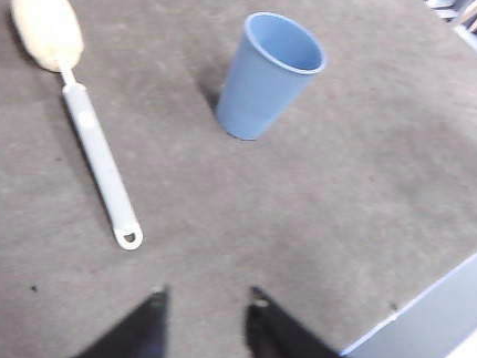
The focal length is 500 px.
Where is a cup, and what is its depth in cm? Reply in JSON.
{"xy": [270, 85], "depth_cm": 46.7}
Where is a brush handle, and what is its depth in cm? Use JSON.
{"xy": [125, 224], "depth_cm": 39.7}
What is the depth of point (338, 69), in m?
0.700
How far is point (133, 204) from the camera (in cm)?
42.3
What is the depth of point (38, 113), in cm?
44.3
